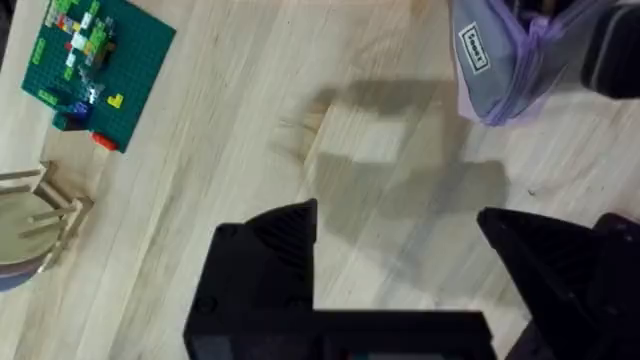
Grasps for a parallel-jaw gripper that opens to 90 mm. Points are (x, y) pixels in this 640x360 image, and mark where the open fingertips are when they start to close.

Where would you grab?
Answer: [[38, 84], [89, 129]]

